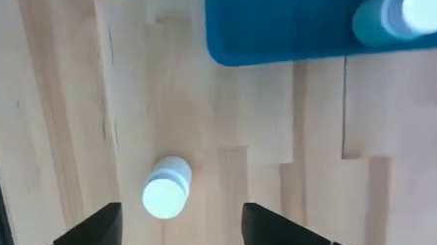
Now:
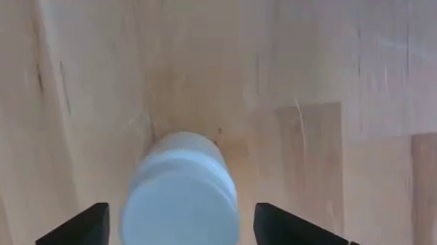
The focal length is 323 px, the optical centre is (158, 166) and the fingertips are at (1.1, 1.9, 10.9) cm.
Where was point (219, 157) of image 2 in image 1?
[187, 170]
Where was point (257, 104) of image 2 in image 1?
[207, 145]
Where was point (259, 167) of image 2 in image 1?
[208, 176]
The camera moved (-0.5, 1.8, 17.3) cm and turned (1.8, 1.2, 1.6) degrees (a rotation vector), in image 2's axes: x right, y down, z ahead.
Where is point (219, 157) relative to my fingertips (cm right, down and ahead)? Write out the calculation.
Match in image 1: (187, 170)
Lens distortion: small
Without the rotation = (187, 170) rotated by (-1.8, -1.2, -1.6) degrees = (180, 179)
Disparity in x = 180 - 219 = -39 px
Pixels from centre = 180 - 158 = 22 px
Depth = (focal length * move right - pixels from centre * move ahead) / disparity = (323 * (-0.5) - 22 * 17.3) / (-39) = (-161.5 - 380.6) / (-39) = -542.1 / (-39) = 13.9 cm
Right of the camera = (x - centre x) * depth / focal length = (219 - 158) * 13.9 / 323 = 2.6 cm
Down from the camera = (y - centre y) * depth / focal length = (157 - 166) * 13.9 / 323 = -0.4 cm
From the fingertips = (right, down, depth) - fingertips = (2.6, -0.4, 13.9) - (1.1, 1.9, 10.9) = (1.5, -2.3, 3.0) cm
Is that point where the fingertips would close? no
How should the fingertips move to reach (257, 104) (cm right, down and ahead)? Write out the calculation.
Match in image 1: (207, 145)
Lens distortion: small
Without the rotation = (207, 145) rotated by (-1.8, -1.2, -1.6) degrees = (200, 154)
Disparity in x = 200 - 257 = -57 px
Pixels from centre = 200 - 158 = 42 px
Depth = (focal length * move right - pixels from centre * move ahead) / disparity = (323 * (-0.5) - 42 * 17.3) / (-57) = (-161.5 - 726.6) / (-57) = -888.1 / (-57) = 15.6 cm
Right of the camera = (x - centre x) * depth / focal length = (257 - 158) * 15.6 / 323 = 4.8 cm
Down from the camera = (y - centre y) * depth / focal length = (104 - 166) * 15.6 / 323 = -3.0 cm
From the fingertips = (right, down, depth) - fingertips = (4.8, -3.0, 15.6) - (1.1, 1.9, 10.9) = (3.7, -4.9, 4.7) cm
Is that point where the fingertips would close? no
